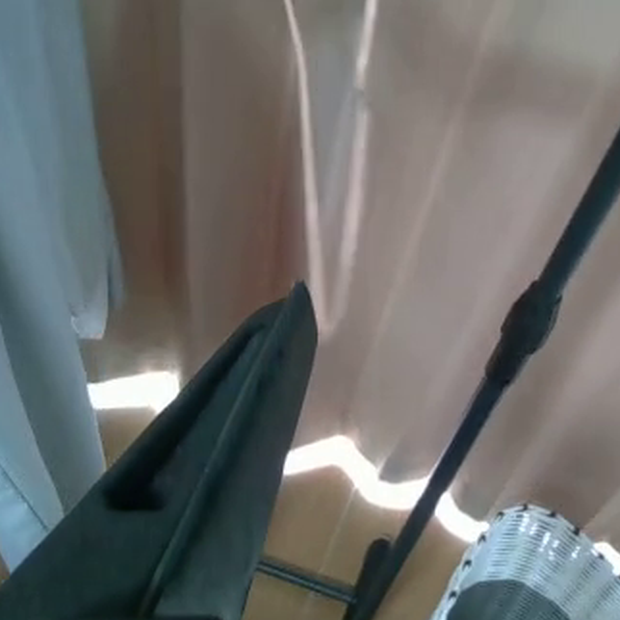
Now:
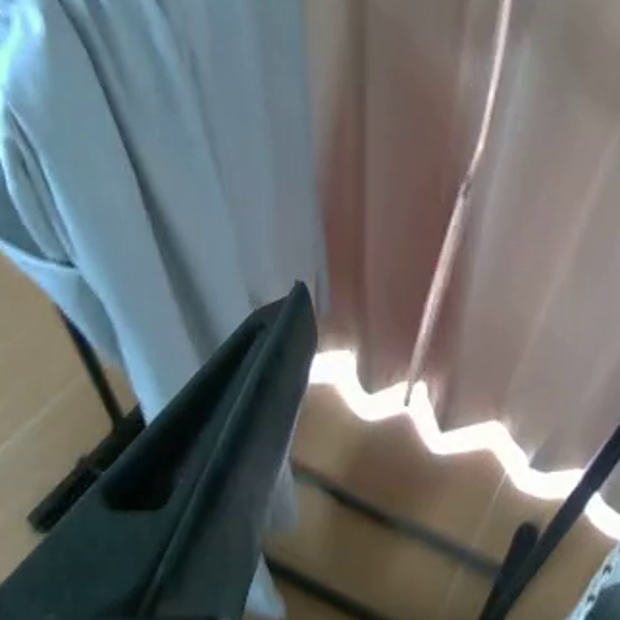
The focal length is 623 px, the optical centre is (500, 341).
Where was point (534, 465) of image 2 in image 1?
[383, 476]
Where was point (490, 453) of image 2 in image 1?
[337, 469]
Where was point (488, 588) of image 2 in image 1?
[341, 610]
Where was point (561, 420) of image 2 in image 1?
[408, 427]
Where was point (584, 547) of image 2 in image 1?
[437, 553]
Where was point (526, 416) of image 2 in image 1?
[374, 427]
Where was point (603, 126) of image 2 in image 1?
[440, 117]
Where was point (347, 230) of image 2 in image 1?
[165, 231]
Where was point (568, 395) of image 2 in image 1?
[415, 401]
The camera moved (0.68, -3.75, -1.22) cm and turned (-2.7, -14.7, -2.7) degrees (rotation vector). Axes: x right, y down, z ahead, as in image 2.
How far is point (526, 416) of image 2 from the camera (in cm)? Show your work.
Same point in image 1: (374, 427)
Lens distortion: small
Corrected for the turn = (374, 427) rotated by (2.7, 14.7, 2.7) degrees = (533, 394)
Shift in y = 394 - 416 = -22 px
Pixels from centre = 394 - 341 = 53 px
Depth = (focal length * move down - pixels from centre * move ahead) / shift = (623 * (-3.75) - 53 * (-1.22)) / (-22) = (-2336.25 - (-64.66)) / (-22) = -2271.59 / (-22) = 103.3 cm
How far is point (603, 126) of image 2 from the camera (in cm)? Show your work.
Same point in image 1: (440, 117)
Lens distortion: small
Corrected for the turn = (440, 117) rotated by (2.7, 14.7, 2.7) degrees = (613, 82)
Shift in y = 82 - 126 = -44 px
Pixels from centre = 82 - 341 = -259 px
Depth = (focal length * move down - pixels from centre * move ahead) / shift = (623 * (-3.75) - (-259) * (-1.22)) / (-44) = (-2336.25 - 315.98) / (-44) = -2652.23 / (-44) = 60.3 cm
